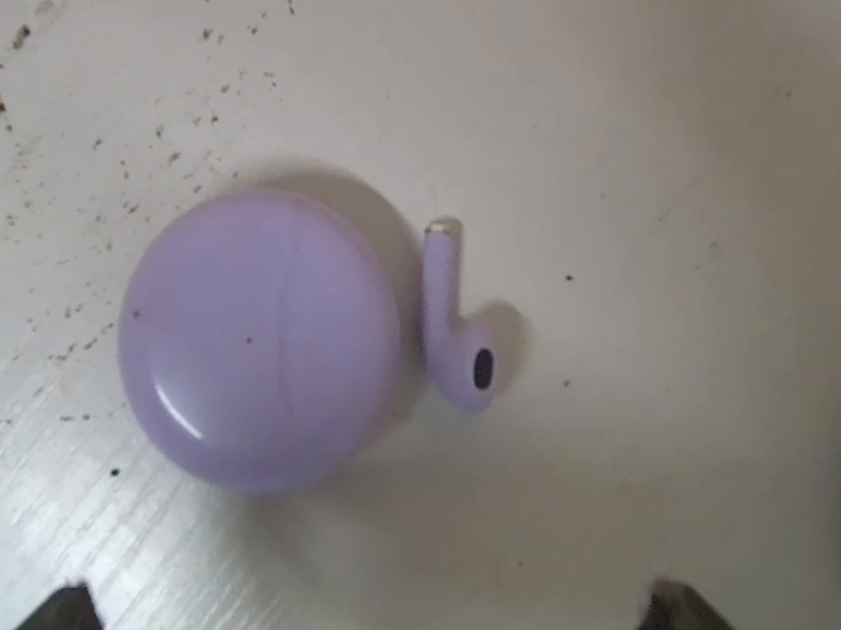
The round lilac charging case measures 0.047 meters across.
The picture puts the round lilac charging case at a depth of 0.113 meters.
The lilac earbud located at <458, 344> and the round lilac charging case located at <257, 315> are 0.039 meters apart.
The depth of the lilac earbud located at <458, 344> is 0.128 meters.
